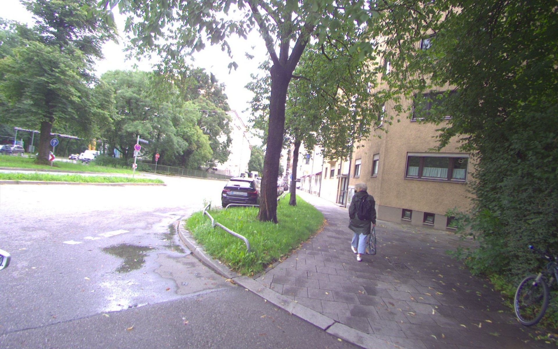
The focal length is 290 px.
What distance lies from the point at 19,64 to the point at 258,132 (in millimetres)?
23321

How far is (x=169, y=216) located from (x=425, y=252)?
7.57m

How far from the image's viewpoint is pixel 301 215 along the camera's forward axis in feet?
36.8

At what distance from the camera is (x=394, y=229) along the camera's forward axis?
11603 millimetres

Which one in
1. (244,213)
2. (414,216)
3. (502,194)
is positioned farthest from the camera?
(414,216)

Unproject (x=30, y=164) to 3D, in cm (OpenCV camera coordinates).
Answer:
(-2046, -141, 2345)

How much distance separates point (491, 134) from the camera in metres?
6.47

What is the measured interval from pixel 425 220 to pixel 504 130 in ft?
27.5

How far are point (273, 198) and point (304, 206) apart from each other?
7.18 meters

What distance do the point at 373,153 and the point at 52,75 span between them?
2399cm

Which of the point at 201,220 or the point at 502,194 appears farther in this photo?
the point at 201,220

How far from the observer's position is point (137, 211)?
357 inches

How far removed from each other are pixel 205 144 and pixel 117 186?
119 ft

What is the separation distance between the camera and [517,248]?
494cm

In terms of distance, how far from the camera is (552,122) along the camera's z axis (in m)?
4.71

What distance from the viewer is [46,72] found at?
2175 cm

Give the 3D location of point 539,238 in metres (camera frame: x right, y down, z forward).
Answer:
(3.90, 0.82, 4.30)

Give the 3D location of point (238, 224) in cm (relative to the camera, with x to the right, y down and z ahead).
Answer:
(-102, 97, 695)

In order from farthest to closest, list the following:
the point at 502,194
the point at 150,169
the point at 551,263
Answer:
the point at 150,169, the point at 502,194, the point at 551,263

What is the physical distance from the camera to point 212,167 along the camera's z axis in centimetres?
6845

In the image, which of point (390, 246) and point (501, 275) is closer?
point (501, 275)

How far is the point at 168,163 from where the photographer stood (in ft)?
165

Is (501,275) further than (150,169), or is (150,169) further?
(150,169)
